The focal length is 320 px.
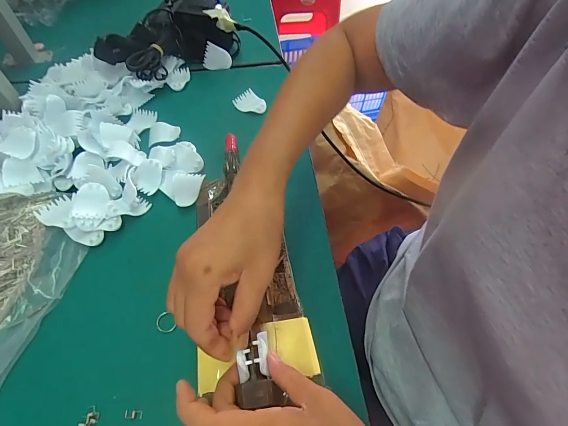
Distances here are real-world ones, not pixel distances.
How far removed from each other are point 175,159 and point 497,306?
1.198 feet

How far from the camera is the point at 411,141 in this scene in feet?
2.861

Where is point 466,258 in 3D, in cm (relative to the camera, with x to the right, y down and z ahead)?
(13.6, 3.4, 24.9)

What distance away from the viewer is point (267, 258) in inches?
9.53

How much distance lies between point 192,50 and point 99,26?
430 millimetres

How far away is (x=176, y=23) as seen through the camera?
0.494 meters

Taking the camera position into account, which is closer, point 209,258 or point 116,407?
point 209,258

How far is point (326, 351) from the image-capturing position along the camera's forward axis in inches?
14.45

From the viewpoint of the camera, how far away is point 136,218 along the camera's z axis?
14.89 inches

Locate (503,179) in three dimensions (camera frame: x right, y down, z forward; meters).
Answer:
(0.148, -0.023, 0.227)

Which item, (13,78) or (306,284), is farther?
(13,78)

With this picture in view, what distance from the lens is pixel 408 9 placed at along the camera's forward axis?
0.918 feet

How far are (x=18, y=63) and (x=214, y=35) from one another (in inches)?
13.21

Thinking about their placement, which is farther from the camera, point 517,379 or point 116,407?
point 116,407

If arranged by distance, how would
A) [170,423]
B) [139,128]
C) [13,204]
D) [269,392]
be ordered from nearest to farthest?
[269,392] → [170,423] → [13,204] → [139,128]

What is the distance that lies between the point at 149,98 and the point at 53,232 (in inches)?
9.58

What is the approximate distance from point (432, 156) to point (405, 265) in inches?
20.35

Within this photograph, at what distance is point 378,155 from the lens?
0.627m

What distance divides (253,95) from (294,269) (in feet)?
0.882

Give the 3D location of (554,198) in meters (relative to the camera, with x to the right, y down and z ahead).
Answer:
(0.161, -0.008, 0.201)

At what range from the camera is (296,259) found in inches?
15.53

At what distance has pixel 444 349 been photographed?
33.0 cm

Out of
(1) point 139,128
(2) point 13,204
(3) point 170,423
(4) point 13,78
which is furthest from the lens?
(4) point 13,78
